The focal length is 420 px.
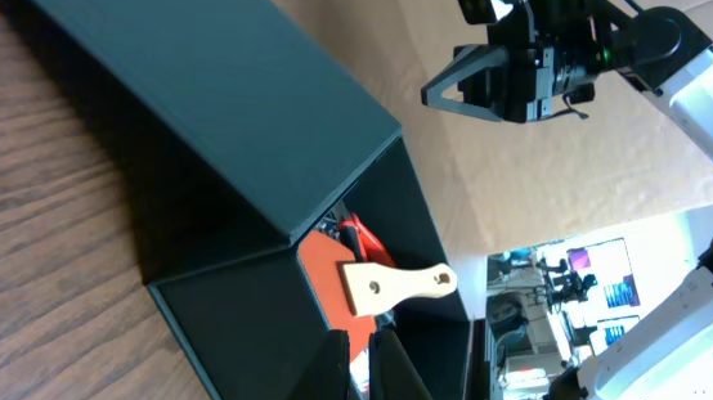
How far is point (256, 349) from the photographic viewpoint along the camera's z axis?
0.183m

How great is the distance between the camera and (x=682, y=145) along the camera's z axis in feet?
2.740

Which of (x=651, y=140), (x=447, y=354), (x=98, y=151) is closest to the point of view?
(x=98, y=151)

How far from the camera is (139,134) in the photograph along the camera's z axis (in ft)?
0.682

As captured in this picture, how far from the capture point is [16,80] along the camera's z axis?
0.536ft

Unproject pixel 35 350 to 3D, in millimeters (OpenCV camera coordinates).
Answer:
(-111, 52, 144)

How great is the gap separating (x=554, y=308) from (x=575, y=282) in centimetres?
20.9

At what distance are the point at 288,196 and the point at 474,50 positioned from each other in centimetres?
27.4

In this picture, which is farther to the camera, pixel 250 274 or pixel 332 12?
pixel 332 12

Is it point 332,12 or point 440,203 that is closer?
point 332,12

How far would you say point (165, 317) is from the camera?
19.1 cm

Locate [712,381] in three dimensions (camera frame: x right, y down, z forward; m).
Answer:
(2.024, 1.033, 2.309)

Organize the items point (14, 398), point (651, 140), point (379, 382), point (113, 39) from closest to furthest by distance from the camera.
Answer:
point (379, 382), point (14, 398), point (113, 39), point (651, 140)

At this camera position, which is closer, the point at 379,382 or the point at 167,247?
the point at 379,382

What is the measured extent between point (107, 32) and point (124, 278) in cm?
10.0

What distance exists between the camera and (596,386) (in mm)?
482

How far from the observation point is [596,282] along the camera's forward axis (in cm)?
225.4

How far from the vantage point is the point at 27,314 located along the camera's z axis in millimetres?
145

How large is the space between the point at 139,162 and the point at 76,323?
0.079 m

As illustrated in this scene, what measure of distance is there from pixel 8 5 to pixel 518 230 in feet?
3.243

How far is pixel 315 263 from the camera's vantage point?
0.822 ft

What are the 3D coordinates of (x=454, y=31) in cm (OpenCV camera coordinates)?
(20.8, -35.5, 87.9)

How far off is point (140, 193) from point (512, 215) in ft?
3.003
